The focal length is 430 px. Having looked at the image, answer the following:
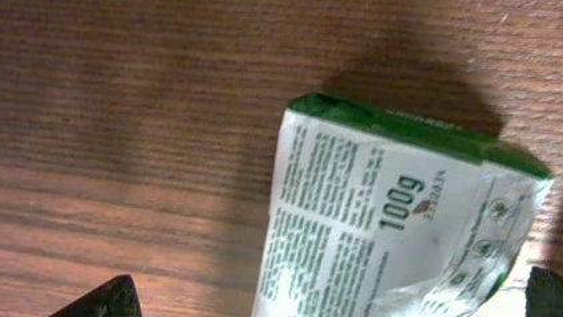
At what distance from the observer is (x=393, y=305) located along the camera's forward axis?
87 millimetres

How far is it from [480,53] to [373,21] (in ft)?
0.089

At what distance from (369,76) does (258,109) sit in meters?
0.030

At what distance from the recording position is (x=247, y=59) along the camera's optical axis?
0.111 metres

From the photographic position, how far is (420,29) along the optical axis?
0.101 metres

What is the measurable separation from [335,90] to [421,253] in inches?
1.82

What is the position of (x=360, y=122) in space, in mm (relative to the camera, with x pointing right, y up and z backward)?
(16, 7, -85)

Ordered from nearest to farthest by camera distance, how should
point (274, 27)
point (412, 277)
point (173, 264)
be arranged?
point (412, 277) < point (274, 27) < point (173, 264)

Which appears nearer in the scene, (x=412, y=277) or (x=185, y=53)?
(x=412, y=277)

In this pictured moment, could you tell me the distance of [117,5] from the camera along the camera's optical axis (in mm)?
113

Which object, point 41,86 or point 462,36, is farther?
point 41,86

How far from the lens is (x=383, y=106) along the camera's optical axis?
107mm

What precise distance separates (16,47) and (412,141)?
0.353ft

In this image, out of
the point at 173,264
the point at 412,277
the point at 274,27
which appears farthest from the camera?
the point at 173,264

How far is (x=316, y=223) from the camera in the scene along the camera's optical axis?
0.295 feet

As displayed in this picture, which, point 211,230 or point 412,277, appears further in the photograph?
point 211,230

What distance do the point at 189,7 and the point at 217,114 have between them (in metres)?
0.028

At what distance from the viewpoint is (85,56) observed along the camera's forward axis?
0.118 metres

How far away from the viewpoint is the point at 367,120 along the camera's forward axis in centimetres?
8.7

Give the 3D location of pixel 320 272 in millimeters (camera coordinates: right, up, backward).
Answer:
(9, -24, -92)

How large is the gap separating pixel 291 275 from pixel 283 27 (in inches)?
2.34

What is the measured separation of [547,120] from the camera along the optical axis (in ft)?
0.333

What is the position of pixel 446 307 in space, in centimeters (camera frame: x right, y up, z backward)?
(3.3, -2.9, -8.3)
